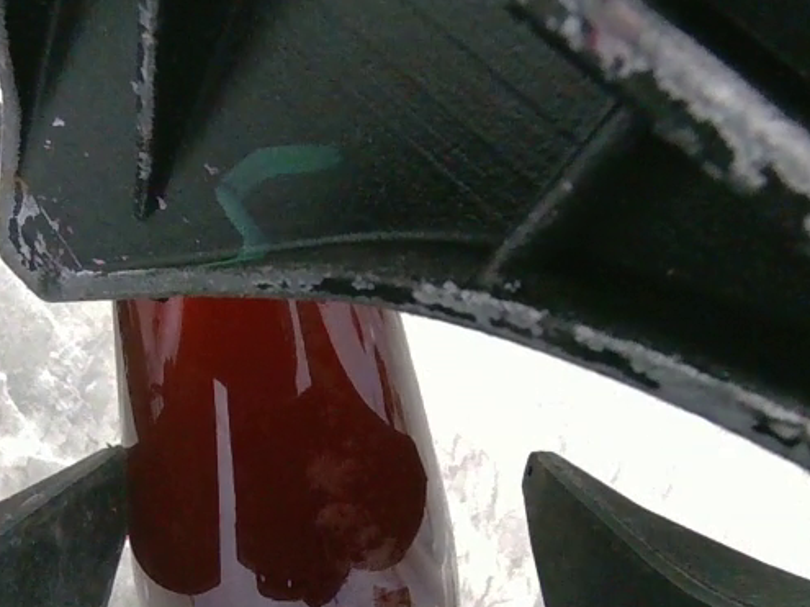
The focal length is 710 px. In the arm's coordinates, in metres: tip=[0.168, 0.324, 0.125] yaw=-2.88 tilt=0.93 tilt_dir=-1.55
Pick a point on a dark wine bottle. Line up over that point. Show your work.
Dark wine bottle: at (293, 547)
Where the gripper would land: (324, 468)
Offset right in the picture: about -0.014 m
Offset up in the picture: about -0.010 m
Picture right, in the arm's axes = (cos(yaw), sin(yaw)) = (cos(-2.88), sin(-2.88)) = (-0.966, -0.259)
Picture up, in the arm's axes = (-sin(yaw), cos(yaw)) = (0.259, -0.966)
Move = offset right * picture right + offset up * picture up = -0.014 * (-0.966, -0.259) + (-0.010) * (0.259, -0.966) = (0.011, 0.013) m
New position = tip + move = (0.168, 0.324) + (0.011, 0.013) = (0.179, 0.337) m
Length of the move = sqrt(0.011^2 + 0.013^2) = 0.017 m
Lined up before the move (within 0.02 m)? 0.017 < 0.02, so yes
